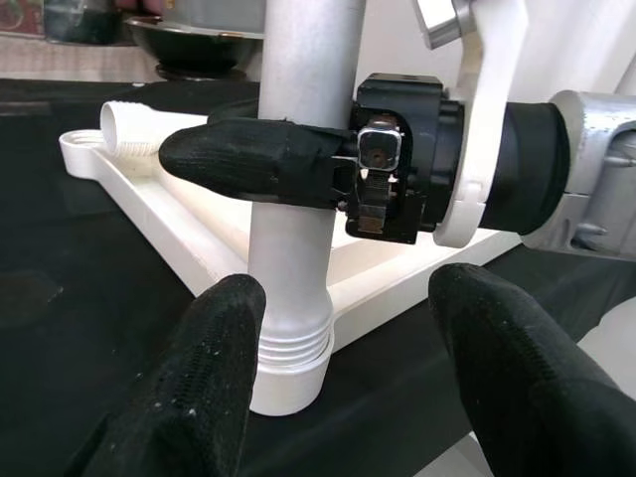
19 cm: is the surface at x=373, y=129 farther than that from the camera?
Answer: no
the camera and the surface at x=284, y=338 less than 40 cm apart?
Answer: yes
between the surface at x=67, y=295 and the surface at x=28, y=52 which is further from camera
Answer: surface at x=28, y=52
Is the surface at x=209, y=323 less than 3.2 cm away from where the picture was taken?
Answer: no
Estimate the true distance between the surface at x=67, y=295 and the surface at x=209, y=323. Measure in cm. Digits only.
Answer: 21.5
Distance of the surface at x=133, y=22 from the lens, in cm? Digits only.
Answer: 82.3
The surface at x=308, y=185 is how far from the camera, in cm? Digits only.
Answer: 13.0
